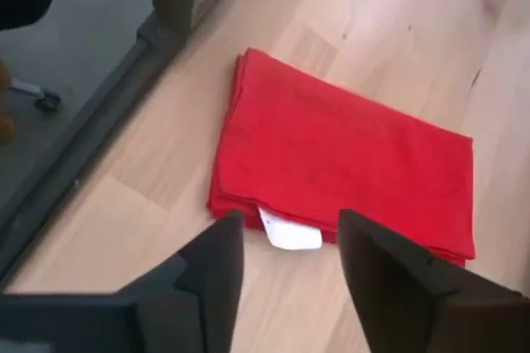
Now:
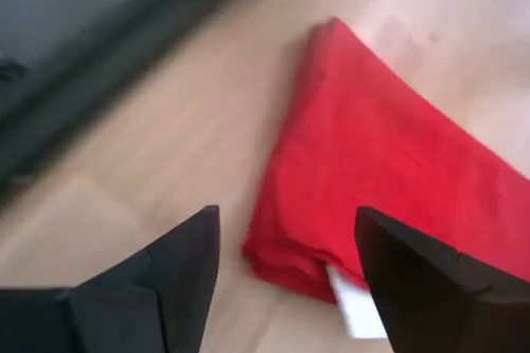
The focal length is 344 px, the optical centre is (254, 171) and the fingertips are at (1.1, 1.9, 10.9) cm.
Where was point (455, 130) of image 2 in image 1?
[362, 104]
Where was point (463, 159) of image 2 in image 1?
[373, 122]
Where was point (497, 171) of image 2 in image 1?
[407, 126]
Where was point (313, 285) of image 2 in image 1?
[248, 219]
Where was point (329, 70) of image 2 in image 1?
[246, 86]
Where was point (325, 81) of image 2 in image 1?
[243, 94]
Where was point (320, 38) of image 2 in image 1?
[240, 65]
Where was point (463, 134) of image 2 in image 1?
[372, 105]
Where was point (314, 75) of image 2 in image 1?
[238, 90]
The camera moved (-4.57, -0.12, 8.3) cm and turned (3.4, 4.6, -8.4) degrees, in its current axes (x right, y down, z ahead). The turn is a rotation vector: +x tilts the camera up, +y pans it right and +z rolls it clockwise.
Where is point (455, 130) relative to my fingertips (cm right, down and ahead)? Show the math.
Same point in image 1: (362, 104)
Lens distortion: small
Corrected for the turn = (362, 104) rotated by (-3.4, -4.6, 8.4) degrees = (338, 140)
Parallax in x = 338 - 455 = -117 px
Pixels from centre = 338 - 254 = 84 px
Depth = (focal length × move right - pixels from centre × move ahead) / parallax = (344 × (-4.57) - 84 × 8.3) / (-117) = (-1572.08 - 697.2) / (-117) = -2269.28 / (-117) = 19.4 cm
Right of the camera ≈ 11.5 cm
Down from the camera ≈ -2.3 cm
From the fingertips = (right, down, depth) - fingertips = (11.5, -2.3, 19.4) - (1.1, 1.9, 10.9) = (10.4, -4.2, 8.5) cm
Between the fingers? no
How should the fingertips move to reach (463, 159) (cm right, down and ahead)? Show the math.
Same point in image 1: (373, 122)
Lens distortion: small
Corrected for the turn = (373, 122) rotated by (-3.4, -4.6, 8.4) degrees = (347, 159)
Parallax in x = 347 - 463 = -116 px
Pixels from centre = 347 - 254 = 93 px
Depth = (focal length × move right - pixels from centre × move ahead) / parallax = (344 × (-4.57) - 93 × 8.3) / (-116) = (-1572.08 - 771.9) / (-116) = -2343.98 / (-116) = 20.2 cm
Right of the camera = (x - centre x) × depth / focal length = (463 - 254) × 20.2 / 344 = 12.3 cm
Down from the camera = (y - centre y) × depth / focal length = (159 - 171) × 20.2 / 344 = -0.7 cm
From the fingertips = (right, down, depth) - fingertips = (12.3, -0.7, 20.2) - (1.1, 1.9, 10.9) = (11.2, -2.6, 9.3) cm
Between the fingers? no
